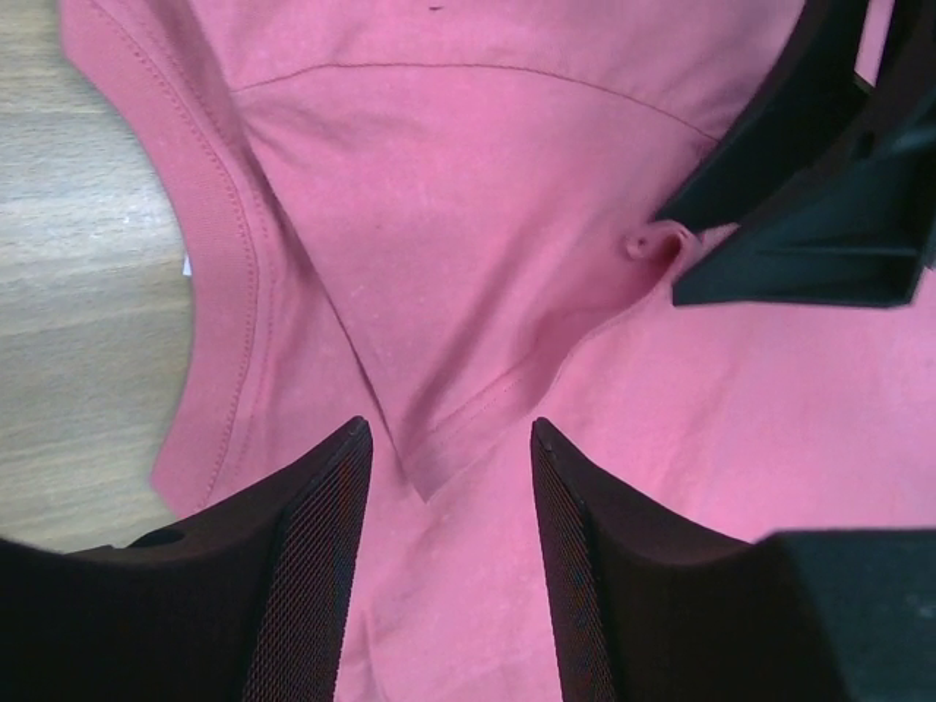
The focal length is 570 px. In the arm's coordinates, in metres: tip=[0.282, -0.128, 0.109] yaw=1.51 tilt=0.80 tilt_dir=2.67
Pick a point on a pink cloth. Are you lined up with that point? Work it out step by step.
Pink cloth: pixel (414, 189)
Going straight down, the gripper lands at: (369, 371)
Gap right in the picture ~ 0.020 m
Gap up in the picture ~ 0.072 m
Picture right, in the arm's axes = (cos(yaw), sin(yaw)) = (cos(1.51), sin(1.51)) = (0.061, 0.998)
Picture up, in the arm's axes = (-sin(yaw), cos(yaw)) = (-0.998, 0.061)
Move = gap right * picture right + gap up * picture up = 0.020 * (0.061, 0.998) + 0.072 * (-0.998, 0.061) = (-0.071, 0.024) m
Target = tip + move = (0.282, -0.128) + (-0.071, 0.024) = (0.211, -0.104) m
Distance to move = sqrt((-0.071)**2 + 0.024**2) = 0.075 m
Lined up (within 0.02 m)? 0.075 >= 0.02, so no
